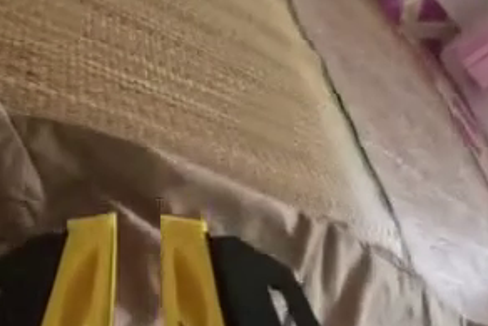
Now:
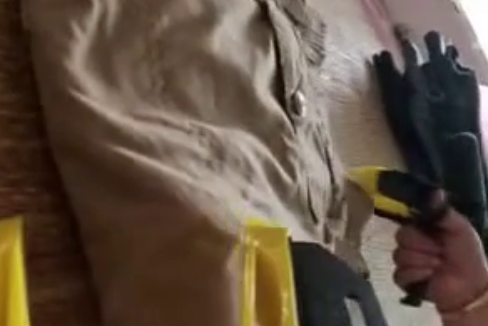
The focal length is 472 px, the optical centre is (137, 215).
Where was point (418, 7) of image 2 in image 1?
out of view
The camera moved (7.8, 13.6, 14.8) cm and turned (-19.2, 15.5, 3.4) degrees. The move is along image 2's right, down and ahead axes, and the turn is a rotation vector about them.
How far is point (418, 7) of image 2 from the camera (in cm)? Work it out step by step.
Match in image 1: out of view, so can't triangulate
Depth by eye ≈ 193.7 cm
